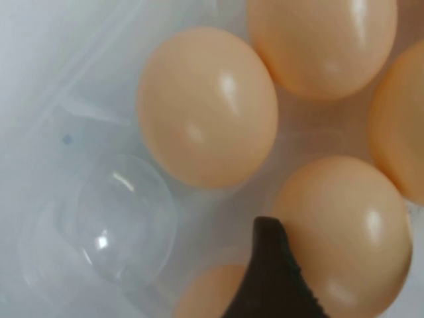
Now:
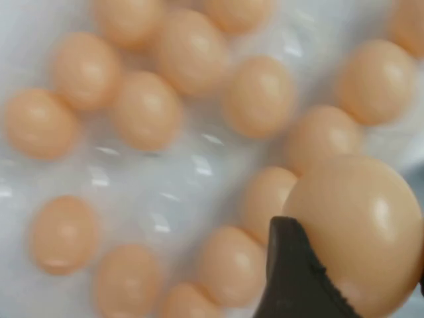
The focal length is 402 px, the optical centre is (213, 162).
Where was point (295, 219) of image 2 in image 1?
on the gripper
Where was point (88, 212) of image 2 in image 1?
hidden
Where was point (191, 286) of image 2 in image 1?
out of view
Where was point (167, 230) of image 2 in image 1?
out of view
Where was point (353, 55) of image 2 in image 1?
out of view
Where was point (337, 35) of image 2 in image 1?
out of view
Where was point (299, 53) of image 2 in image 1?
out of view
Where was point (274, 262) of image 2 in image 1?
on the gripper
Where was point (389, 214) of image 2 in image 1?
moved
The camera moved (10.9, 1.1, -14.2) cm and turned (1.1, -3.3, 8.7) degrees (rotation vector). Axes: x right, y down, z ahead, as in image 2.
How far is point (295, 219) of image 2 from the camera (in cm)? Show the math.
Match in image 1: it moves with the camera, so can't triangulate
Depth ≈ 11.1 cm
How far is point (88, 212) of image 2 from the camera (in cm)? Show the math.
Match in image 1: hidden, so can't triangulate
Depth ≈ 27.5 cm
